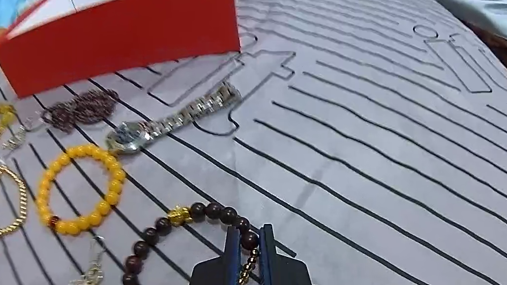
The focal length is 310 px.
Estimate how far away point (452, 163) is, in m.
0.146
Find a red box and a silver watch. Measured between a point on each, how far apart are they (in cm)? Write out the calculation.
Red box: pixel (165, 5), depth ≈ 19.1 cm
Silver watch: pixel (132, 136), depth ≈ 17.8 cm
Difference across the image ≈ 9.7 cm
Depth difference = 19.1 - 17.8 = 1.3 cm
Distance = √(difference across the image² + depth difference²) = √(9.7² + 1.3²) = 9.8 cm
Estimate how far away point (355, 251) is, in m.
0.125
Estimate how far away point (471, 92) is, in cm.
18.2
